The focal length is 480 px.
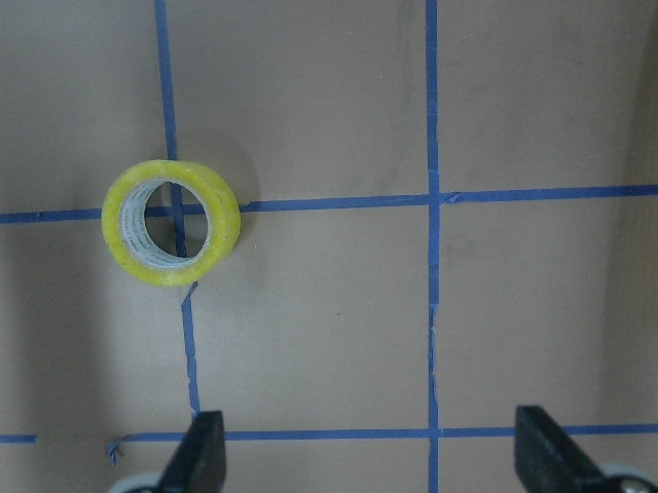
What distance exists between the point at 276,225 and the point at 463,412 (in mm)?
268

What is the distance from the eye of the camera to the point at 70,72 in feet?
1.44

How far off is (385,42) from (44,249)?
383 millimetres

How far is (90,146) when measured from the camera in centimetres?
45.2

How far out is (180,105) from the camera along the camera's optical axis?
441 millimetres

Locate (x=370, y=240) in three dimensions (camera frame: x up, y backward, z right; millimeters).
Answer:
(7, -456, 38)

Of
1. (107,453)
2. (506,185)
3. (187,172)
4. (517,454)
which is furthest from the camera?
(107,453)

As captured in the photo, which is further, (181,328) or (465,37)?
(181,328)

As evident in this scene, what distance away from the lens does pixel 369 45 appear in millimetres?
423

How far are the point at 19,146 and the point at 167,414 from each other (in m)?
0.30

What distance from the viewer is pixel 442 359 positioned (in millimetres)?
476

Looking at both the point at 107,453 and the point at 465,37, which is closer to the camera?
the point at 465,37

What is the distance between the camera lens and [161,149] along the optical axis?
45.0 centimetres

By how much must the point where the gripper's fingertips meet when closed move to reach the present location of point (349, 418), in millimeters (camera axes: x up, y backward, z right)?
(-119, -332, 7)

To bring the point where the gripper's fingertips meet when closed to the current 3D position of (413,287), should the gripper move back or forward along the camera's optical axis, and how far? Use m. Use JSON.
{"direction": "forward", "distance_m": 0.303}

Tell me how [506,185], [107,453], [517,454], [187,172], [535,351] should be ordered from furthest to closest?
1. [107,453]
2. [535,351]
3. [506,185]
4. [187,172]
5. [517,454]

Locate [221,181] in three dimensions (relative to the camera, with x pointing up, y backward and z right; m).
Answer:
(0.061, -0.439, -0.100)

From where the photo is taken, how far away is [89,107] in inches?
17.50

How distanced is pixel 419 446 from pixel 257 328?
0.21 metres

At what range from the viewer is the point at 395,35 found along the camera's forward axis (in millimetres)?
420

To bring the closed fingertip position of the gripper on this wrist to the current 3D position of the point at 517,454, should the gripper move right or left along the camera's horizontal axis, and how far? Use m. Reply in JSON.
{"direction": "right", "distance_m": 0.045}

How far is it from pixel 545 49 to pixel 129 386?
51.6 cm

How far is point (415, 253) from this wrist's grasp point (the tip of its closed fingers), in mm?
309

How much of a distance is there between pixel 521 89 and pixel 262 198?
0.26m

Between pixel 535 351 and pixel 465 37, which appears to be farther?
pixel 535 351

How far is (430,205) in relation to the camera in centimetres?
44.7

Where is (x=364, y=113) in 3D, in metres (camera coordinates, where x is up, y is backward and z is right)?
(0.123, -0.434, 0.031)
